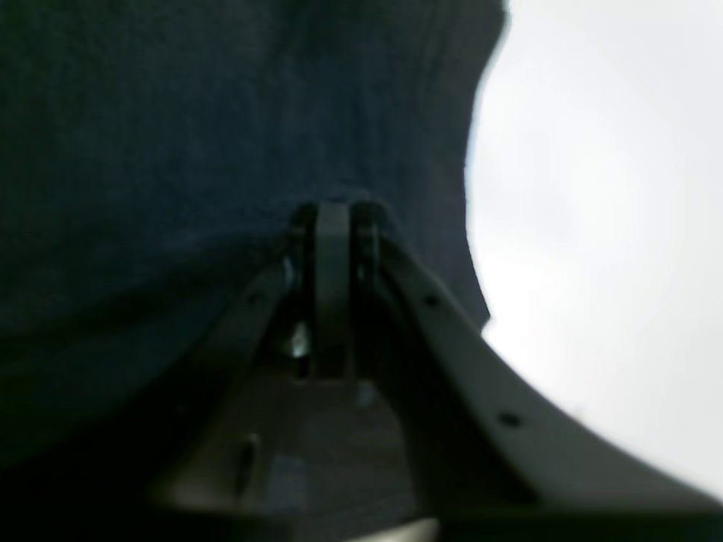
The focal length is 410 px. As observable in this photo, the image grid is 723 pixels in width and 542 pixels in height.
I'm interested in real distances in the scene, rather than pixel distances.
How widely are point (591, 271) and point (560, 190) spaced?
3.6cm

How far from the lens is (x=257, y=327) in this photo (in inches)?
2.93

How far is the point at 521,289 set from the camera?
0.177m

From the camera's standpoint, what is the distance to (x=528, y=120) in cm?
16.8

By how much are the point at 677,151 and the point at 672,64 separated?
0.034 meters

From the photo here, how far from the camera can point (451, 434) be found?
6.2 centimetres

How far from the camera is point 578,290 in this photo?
17.8 cm

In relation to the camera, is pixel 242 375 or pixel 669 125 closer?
pixel 242 375

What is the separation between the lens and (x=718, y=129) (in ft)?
0.554

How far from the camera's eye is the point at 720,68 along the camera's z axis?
0.542 feet

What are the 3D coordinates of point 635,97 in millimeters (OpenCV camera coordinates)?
(107, -68, 167)

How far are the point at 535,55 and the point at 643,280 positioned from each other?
0.102 meters

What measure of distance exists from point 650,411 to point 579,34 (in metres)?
0.160

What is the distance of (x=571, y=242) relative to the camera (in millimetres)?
175

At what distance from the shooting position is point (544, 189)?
172 millimetres

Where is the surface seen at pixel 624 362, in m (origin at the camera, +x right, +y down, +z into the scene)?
(0.113, 0.039, 0.182)

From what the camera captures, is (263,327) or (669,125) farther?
(669,125)

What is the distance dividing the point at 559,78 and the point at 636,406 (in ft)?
0.467

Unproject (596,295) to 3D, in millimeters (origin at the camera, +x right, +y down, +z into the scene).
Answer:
(99, 10, 178)

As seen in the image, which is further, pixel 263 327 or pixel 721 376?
pixel 721 376

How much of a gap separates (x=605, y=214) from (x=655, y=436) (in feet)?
0.334
